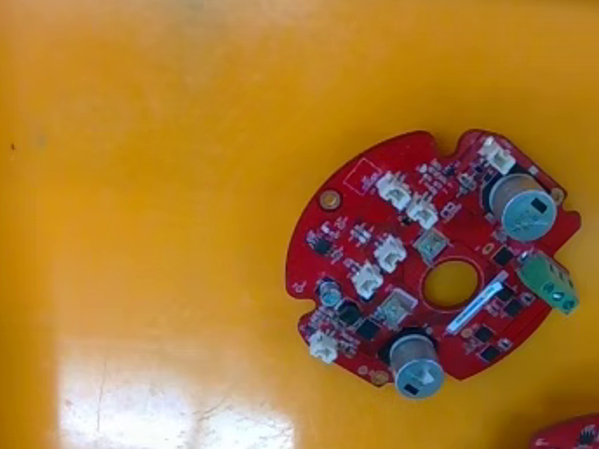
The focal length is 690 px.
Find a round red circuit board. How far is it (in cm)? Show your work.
Pixel: (364, 254)
Edges: (325, 361), (528, 158)
Size in the image = sqrt((528 - 325)^2 + (361 - 158)^2) = 287 px
Physical size ≈ 9.0 cm
Depth = focal length * physical size / size in the image = 690 * 9.0 / 287 = 21.6 cm
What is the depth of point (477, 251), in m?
0.217
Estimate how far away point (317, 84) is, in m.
0.202
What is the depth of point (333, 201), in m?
0.201
